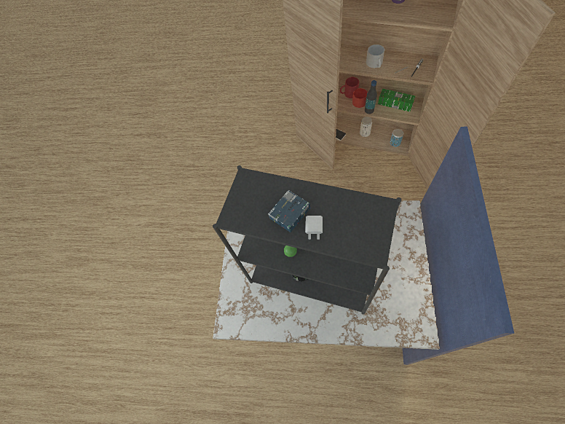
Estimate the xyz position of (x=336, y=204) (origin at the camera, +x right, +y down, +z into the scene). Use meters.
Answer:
(0.145, -0.020, 0.941)

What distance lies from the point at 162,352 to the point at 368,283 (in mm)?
1460

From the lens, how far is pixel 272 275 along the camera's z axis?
1.424 m

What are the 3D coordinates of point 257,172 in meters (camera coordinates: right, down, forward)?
(-0.072, -0.114, 1.012)

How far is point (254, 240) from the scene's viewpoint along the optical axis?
3.971 ft

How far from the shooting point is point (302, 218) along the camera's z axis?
932 mm

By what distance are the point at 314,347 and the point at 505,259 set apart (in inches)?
48.61

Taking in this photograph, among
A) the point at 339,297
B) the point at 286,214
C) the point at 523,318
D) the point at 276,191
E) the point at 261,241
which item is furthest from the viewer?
the point at 523,318

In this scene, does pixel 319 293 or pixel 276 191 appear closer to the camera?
pixel 276 191

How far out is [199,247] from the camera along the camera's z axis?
90.73 inches

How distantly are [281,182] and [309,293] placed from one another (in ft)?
1.868

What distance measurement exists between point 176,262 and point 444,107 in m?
1.816

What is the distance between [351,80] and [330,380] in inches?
71.03

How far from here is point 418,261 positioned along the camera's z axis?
4.612ft

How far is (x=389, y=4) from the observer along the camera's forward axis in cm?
171.4

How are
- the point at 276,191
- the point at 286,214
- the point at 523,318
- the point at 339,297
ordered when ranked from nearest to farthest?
the point at 286,214 → the point at 276,191 → the point at 339,297 → the point at 523,318

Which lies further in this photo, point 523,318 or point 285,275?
point 523,318

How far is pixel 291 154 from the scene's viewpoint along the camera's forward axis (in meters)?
2.566

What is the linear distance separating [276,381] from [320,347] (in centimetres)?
29.8

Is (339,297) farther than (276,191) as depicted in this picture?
Yes

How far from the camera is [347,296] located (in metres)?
1.356

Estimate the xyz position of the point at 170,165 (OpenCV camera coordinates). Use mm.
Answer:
(-836, -351, 2632)

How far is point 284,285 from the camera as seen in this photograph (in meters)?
1.402
